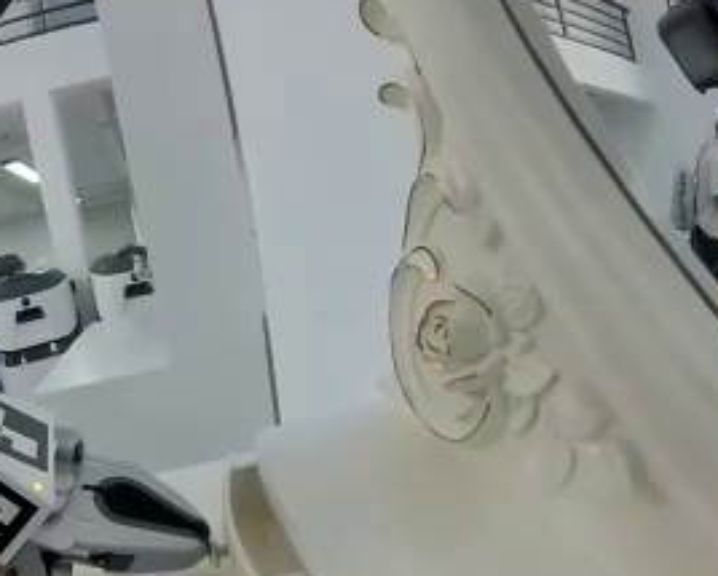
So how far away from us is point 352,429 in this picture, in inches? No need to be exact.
14
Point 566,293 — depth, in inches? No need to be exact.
8
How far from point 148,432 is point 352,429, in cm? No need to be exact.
80
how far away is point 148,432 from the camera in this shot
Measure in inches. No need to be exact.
35
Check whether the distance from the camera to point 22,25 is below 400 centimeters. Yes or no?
yes
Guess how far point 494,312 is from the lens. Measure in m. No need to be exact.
0.26
